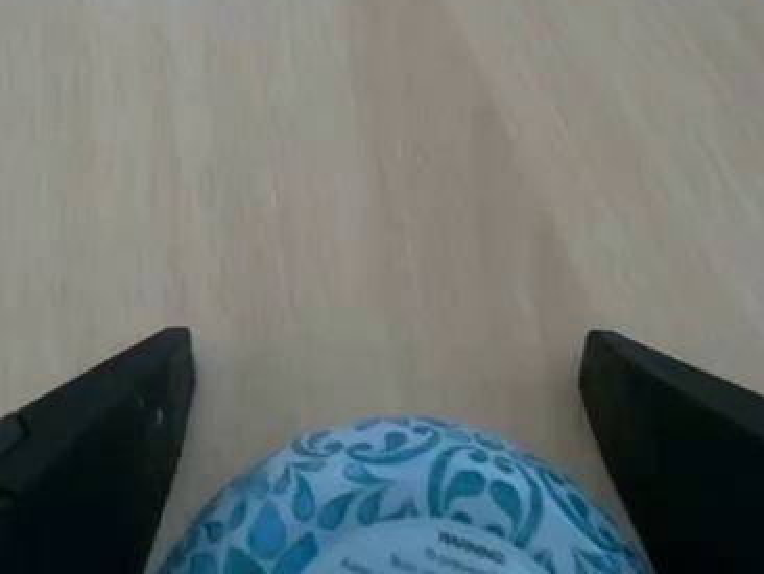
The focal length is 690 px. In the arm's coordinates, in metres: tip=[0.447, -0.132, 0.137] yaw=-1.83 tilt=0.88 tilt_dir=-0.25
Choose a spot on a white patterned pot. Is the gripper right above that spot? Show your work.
White patterned pot: pixel (401, 520)
Spot straight below the gripper: (397, 372)
Gap right in the picture ≈ -0.003 m
Gap up in the picture ≈ -0.028 m
Picture right, in the arm's axes = (cos(yaw), sin(yaw)) = (cos(-1.83), sin(-1.83)) = (-0.256, -0.967)
Picture up, in the arm's axes = (-sin(yaw), cos(yaw)) = (0.967, -0.256)
Move = gap right · picture right + gap up · picture up = -0.003 · (-0.256, -0.967) + (-0.028) · (0.967, -0.256) = (-0.026, 0.010) m
Target = tip + move = (0.447, -0.132) + (-0.026, 0.010) = (0.421, -0.122) m
Length of the move = √((-0.026)² + 0.010²) = 0.028 m
Lined up (within 0.02 m)? 0.028 ≥ 0.02, so no
